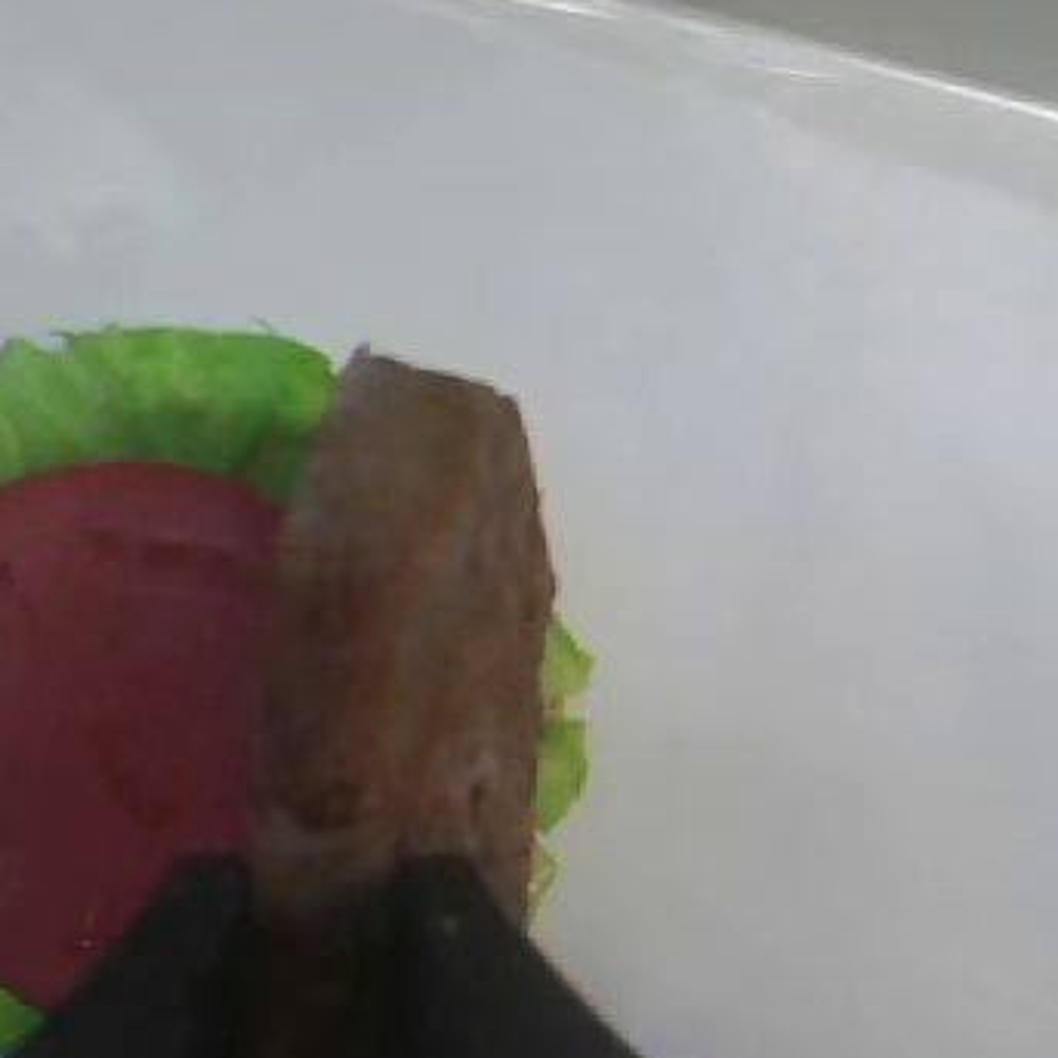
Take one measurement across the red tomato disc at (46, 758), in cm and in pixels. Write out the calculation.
True size ≈ 7.9 cm
Edge pixels: (22, 996), (77, 469)
Size in the image = sqrt((77 - 22)^2 + (996 - 469)^2) = 530 px
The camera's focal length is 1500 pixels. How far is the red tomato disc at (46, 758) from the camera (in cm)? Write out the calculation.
Distance = focal length * true size / size in the image = 1500 * 7.9 / 530 = 22.4 cm
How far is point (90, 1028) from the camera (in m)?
0.088
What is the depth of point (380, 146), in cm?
21.9
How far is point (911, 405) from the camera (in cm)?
21.5
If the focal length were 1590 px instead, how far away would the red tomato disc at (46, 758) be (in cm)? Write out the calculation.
Distance = focal length * true size / size in the image = 1590 * 7.9 / 530 = 23.7 cm
